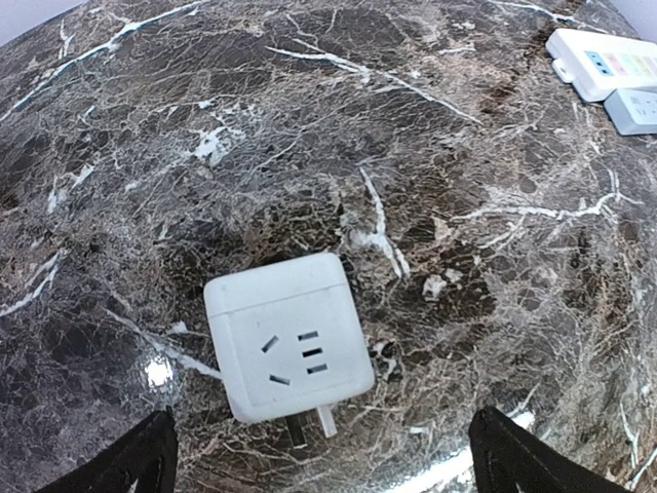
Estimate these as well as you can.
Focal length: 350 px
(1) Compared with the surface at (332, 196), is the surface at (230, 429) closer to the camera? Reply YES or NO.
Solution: YES
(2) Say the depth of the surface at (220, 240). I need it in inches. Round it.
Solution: about 8 inches
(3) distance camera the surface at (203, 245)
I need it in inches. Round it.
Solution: about 7 inches
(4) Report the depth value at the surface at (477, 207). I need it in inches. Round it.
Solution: about 8 inches
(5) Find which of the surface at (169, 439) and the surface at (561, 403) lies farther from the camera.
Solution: the surface at (561, 403)
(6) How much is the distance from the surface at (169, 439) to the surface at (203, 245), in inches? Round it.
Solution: about 5 inches
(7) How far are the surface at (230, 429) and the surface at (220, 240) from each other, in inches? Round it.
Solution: about 4 inches
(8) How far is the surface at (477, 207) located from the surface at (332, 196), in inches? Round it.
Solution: about 4 inches
